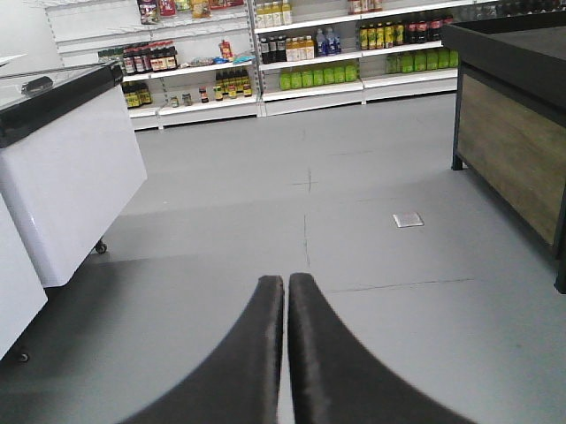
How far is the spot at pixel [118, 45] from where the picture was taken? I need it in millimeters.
4038
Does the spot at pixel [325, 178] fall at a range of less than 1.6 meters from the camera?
No
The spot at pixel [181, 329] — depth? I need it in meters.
1.511
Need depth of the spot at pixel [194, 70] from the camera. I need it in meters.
3.809
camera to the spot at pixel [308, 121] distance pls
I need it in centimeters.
359.9
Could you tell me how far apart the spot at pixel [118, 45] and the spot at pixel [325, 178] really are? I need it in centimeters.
265.0
